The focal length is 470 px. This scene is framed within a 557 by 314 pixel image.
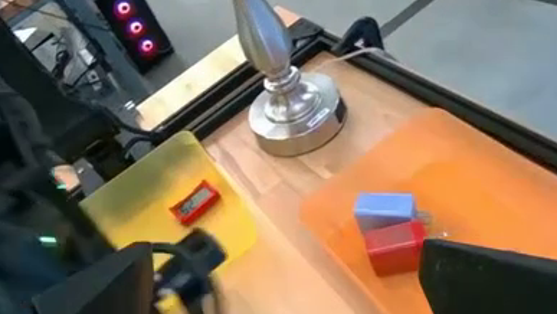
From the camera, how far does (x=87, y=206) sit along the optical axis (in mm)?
607

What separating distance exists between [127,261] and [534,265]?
2.90 inches

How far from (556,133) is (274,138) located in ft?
4.138

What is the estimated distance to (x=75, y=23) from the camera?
7.600 feet

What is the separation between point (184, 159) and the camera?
0.647 meters

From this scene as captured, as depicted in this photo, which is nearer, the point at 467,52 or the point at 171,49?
the point at 467,52

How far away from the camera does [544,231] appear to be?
1.444 ft

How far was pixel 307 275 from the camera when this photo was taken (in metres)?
0.493

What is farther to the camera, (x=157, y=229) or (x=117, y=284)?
(x=157, y=229)

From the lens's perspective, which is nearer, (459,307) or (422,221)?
(459,307)

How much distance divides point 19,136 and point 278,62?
33.6 centimetres

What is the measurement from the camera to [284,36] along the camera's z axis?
55.1 cm

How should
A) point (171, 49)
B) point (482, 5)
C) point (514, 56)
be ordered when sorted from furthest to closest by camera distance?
point (171, 49) → point (482, 5) → point (514, 56)

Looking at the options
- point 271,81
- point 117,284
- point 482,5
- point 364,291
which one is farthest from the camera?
point 482,5

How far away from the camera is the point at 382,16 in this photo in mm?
2252

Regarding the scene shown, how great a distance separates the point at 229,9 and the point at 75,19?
0.874 meters

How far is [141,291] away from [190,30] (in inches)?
109.59

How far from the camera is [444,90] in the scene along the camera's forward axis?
1.920ft

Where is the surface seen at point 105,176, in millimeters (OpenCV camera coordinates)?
(-246, 28, 648)

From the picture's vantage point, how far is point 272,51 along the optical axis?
0.550m

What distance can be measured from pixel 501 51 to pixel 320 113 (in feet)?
4.953

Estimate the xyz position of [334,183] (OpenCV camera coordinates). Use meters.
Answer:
(0.064, 0.032, 0.553)

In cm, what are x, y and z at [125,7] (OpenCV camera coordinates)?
(-79.9, -77.4, 242.2)
